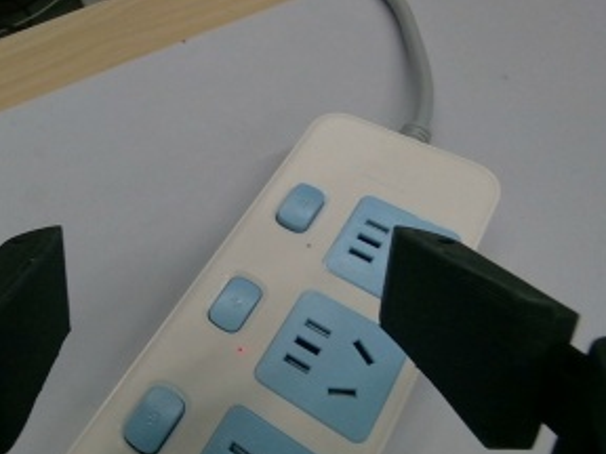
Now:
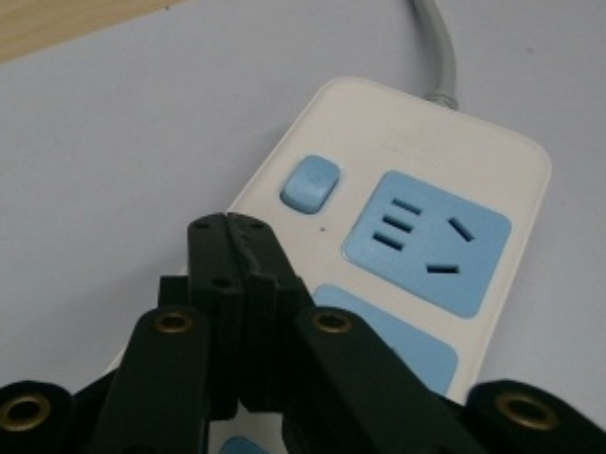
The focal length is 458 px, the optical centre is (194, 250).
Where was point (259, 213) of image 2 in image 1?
[258, 232]
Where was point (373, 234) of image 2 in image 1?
[349, 249]
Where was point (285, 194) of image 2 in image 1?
[279, 216]
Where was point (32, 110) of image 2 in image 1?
[69, 138]
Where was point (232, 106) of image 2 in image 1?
[240, 132]
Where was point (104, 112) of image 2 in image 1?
[130, 139]
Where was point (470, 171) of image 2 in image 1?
[431, 196]
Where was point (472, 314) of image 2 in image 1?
hidden
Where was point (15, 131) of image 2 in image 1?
[56, 156]
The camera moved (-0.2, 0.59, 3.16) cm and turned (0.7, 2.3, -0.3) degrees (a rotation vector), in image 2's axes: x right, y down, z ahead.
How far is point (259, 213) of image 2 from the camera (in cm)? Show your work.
Same point in image 1: (258, 232)
Lens distortion: small
With the camera's turn undone = (258, 232) rotated by (-0.7, -2.3, 0.3) degrees = (239, 238)
Disparity in y = 238 - 213 = 25 px
Pixels from centre = 238 - 250 = -12 px
Depth = (focal length * move down - pixels from centre * move ahead) / disparity = (458 * 0.59 - (-12) * 3.16) / 25 = (270.22 - (-37.92)) / 25 = 308.14 / 25 = 12.3 cm
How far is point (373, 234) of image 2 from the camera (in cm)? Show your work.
Same point in image 1: (349, 249)
Lens distortion: small
With the camera's turn undone = (349, 249) rotated by (-0.7, -2.3, 0.3) degrees = (329, 255)
Disparity in x = 329 - 373 = -44 px
Pixels from centre = 329 - 194 = 135 px
Depth = (focal length * move right - pixels from centre * move ahead) / disparity = (458 * (-0.2) - 135 * 3.16) / (-44) = (-91.6 - 426.6) / (-44) = -518.2 / (-44) = 11.8 cm
